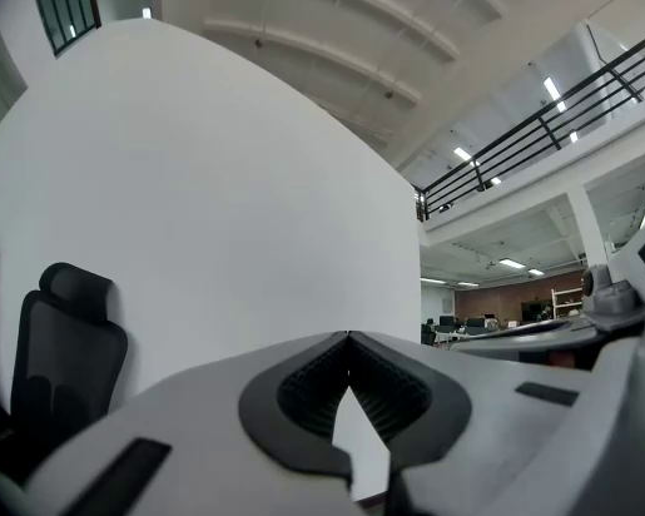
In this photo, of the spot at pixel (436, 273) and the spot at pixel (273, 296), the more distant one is the spot at pixel (436, 273).
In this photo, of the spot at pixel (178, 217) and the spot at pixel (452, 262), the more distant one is the spot at pixel (452, 262).
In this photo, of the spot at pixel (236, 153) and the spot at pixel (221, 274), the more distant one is the spot at pixel (236, 153).
